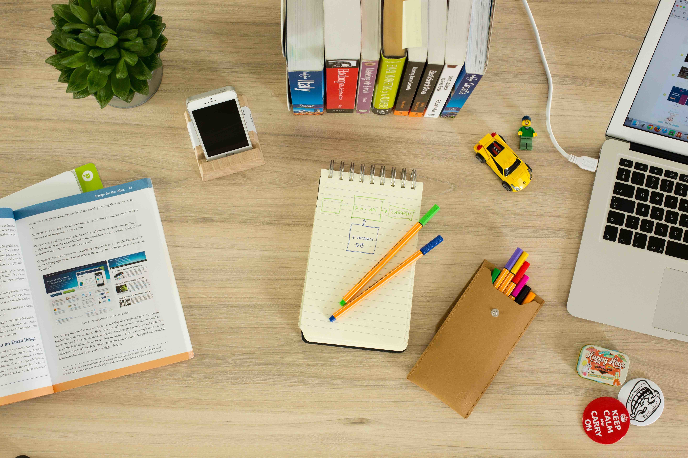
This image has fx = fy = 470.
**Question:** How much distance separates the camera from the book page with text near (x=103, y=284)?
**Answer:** 21.6 inches

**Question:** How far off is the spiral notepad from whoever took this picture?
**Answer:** 22.2 inches

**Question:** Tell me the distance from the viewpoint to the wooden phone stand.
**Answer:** 22.1 inches

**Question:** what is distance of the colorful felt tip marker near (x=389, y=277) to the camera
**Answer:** 21.8 inches

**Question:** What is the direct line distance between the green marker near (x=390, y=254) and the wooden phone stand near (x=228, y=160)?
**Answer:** 8.9 inches

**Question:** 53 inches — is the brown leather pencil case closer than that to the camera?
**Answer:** yes

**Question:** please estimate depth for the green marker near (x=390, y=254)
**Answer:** 21.9 inches

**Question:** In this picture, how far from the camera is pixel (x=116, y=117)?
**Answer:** 23.4 inches

